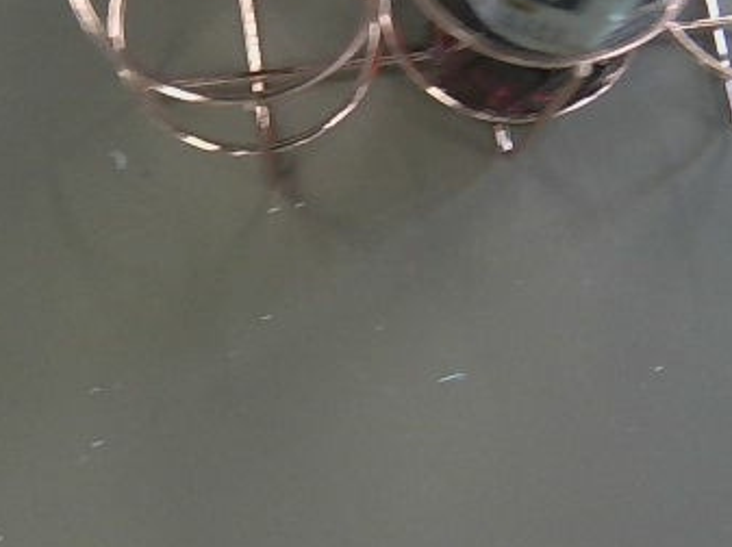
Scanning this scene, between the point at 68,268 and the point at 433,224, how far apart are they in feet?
0.461

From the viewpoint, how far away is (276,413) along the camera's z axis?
15.12 inches

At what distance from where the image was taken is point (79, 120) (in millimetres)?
385

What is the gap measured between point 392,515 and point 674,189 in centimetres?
16.5

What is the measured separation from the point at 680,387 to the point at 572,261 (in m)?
0.063

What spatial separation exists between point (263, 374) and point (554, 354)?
11.1cm

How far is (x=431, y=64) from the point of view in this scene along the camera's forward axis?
381 millimetres

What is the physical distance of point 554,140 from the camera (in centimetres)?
39.2

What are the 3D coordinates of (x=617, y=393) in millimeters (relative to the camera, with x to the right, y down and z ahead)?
(96, 46, 390)

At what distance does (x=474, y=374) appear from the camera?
15.27 inches

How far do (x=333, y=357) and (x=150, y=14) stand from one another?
0.150 m

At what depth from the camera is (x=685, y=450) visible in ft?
1.280

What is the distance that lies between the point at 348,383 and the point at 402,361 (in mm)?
22

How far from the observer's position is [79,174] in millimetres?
384

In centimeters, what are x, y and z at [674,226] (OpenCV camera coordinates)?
(11.9, -1.8, 39.3)

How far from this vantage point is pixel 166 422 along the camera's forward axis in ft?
1.254

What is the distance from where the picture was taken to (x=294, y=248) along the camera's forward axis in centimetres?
38.7

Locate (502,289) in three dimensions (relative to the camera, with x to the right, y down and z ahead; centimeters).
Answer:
(5.2, 0.6, 38.9)
